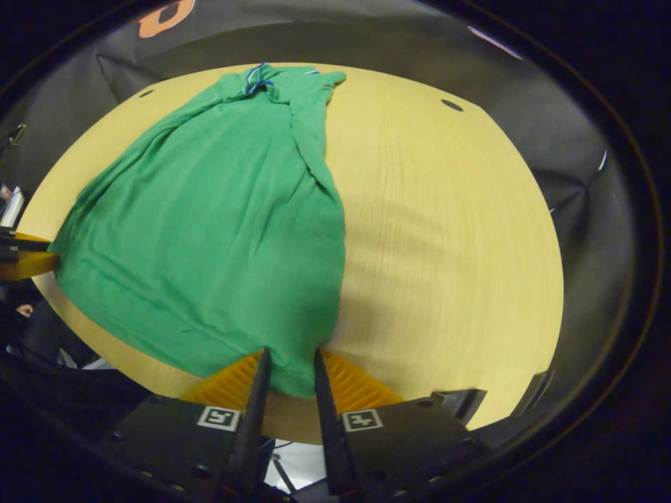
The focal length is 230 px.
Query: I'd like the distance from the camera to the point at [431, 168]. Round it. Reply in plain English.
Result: About 22 centimetres from the camera.
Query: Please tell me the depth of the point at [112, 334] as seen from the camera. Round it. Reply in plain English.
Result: I'd say 11 centimetres.
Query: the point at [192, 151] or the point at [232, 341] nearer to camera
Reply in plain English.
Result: Looks like the point at [232, 341].
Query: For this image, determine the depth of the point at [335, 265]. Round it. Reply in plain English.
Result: Its depth is about 16 centimetres.
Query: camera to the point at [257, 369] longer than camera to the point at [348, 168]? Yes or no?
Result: no
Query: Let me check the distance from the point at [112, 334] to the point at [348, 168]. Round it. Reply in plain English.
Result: Looks like 29 centimetres.
